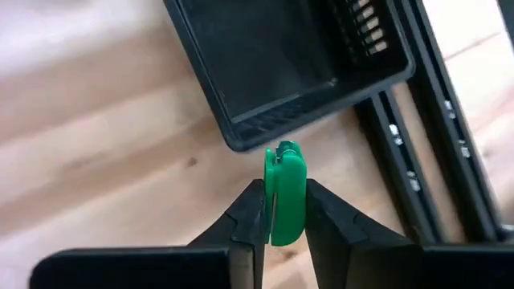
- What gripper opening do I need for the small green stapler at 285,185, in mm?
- Roughly 14 millimetres
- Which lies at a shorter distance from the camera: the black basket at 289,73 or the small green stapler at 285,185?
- The small green stapler
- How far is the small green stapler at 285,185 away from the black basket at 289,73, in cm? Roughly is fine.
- Roughly 10 centimetres
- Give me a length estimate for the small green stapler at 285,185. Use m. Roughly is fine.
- Roughly 0.04 metres
